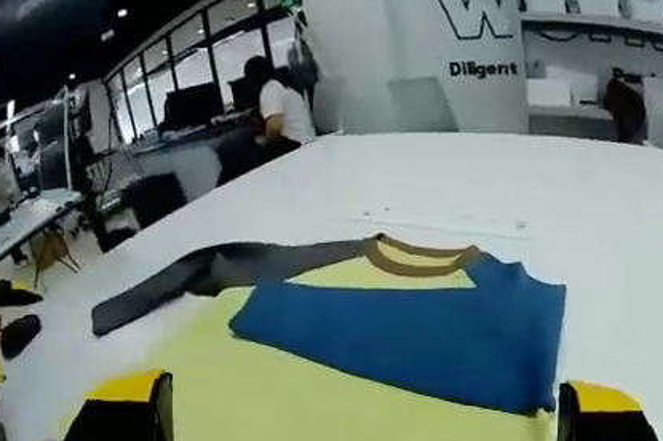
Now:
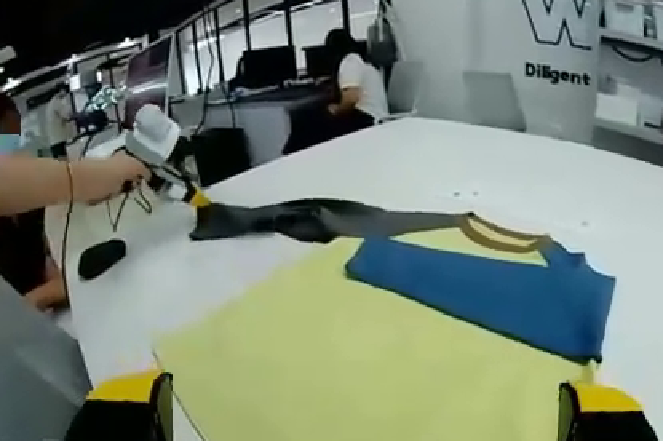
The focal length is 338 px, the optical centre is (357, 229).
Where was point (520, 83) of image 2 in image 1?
[446, 84]
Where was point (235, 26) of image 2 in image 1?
[162, 69]
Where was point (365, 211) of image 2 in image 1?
[260, 252]
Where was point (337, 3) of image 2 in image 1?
[258, 32]
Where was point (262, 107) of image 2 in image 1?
[190, 148]
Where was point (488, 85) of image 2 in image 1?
[413, 91]
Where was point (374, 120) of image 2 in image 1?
[299, 145]
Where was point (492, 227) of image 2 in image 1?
[406, 248]
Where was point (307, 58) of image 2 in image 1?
[233, 92]
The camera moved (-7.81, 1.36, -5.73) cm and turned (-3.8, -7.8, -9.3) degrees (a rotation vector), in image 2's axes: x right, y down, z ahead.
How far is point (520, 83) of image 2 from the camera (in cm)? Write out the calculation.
Same point in image 1: (446, 84)
Lens distortion: too large to triangulate
Depth by eye ~ 222.4 cm
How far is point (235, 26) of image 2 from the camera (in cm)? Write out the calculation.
Same point in image 1: (162, 69)
Lens distortion: too large to triangulate
Depth by eye ~ 432.8 cm
